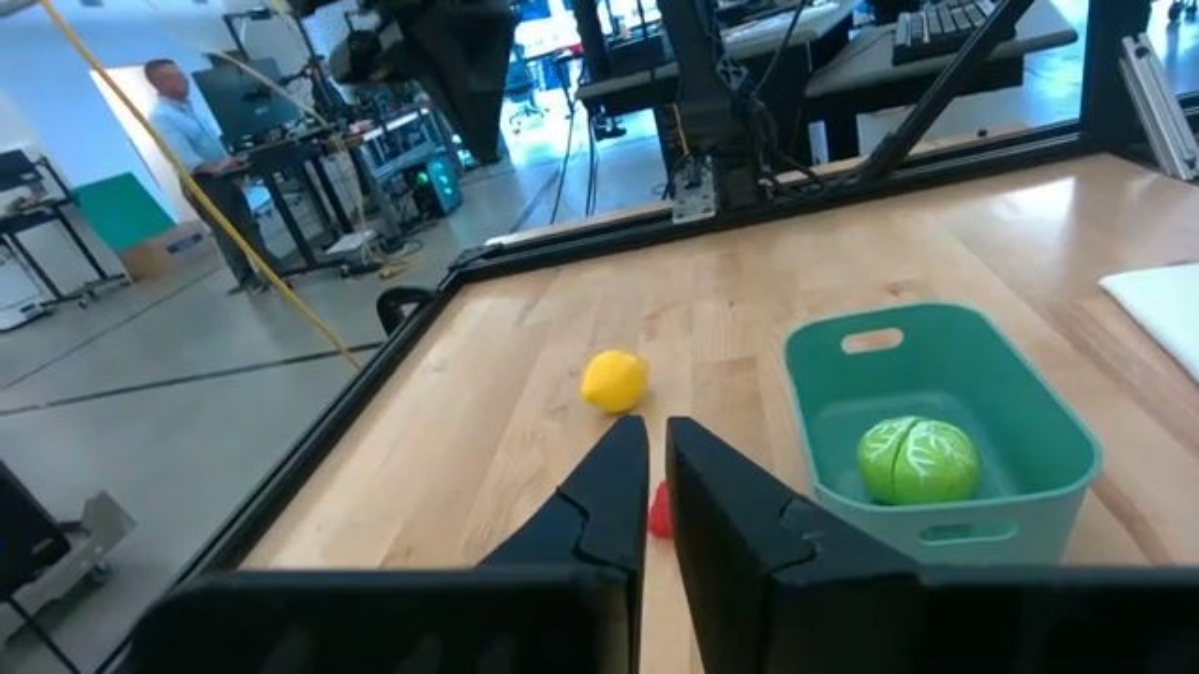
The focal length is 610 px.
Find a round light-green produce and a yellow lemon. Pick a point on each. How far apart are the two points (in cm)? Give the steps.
Round light-green produce: pixel (918, 457), depth ≈ 26.3 cm
Yellow lemon: pixel (619, 371), depth ≈ 41.2 cm
Offset in the image plane ≈ 13.1 cm
Depth offset = 41.2 - 26.3 = 14.9 cm
Total distance = sqrt(offset in the image plane^2 + depth offset^2) = sqrt(13.1^2 + 14.9^2) = 19.8 cm
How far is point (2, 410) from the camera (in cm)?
338.9
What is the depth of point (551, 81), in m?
5.039
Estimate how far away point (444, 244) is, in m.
3.930
